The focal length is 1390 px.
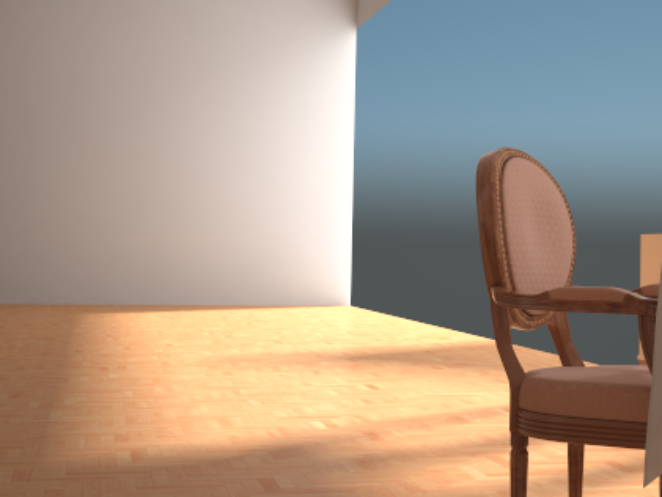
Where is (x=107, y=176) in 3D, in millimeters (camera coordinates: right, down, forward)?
(-2624, -858, 16980)

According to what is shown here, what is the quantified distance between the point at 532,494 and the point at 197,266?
13351mm

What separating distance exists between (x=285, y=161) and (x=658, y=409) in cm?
1491

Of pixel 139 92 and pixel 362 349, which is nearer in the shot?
pixel 362 349

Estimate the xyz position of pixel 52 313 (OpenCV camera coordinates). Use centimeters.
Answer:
(-278, 65, 1457)

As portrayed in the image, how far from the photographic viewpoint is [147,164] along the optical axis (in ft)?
55.9

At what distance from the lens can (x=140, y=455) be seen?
4.76m

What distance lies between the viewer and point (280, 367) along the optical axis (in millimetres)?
8286

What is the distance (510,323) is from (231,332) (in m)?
8.73

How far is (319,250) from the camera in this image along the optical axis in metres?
17.4

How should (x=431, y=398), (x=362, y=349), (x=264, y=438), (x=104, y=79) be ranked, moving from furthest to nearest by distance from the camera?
(x=104, y=79) > (x=362, y=349) > (x=431, y=398) > (x=264, y=438)

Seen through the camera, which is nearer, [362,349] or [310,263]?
[362,349]

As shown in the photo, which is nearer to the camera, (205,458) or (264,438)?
(205,458)

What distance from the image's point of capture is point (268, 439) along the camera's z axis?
515 cm

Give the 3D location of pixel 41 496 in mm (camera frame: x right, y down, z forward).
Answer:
(-786, 678, 3992)

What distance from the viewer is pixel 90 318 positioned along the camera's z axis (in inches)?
540

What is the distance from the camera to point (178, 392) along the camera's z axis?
22.4ft

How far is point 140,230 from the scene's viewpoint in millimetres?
17039

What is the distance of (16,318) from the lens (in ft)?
44.5

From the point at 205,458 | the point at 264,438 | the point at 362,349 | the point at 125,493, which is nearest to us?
the point at 125,493

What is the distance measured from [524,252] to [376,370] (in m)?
5.12

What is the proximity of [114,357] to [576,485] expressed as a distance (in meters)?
6.01

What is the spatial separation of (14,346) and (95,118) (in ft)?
24.6
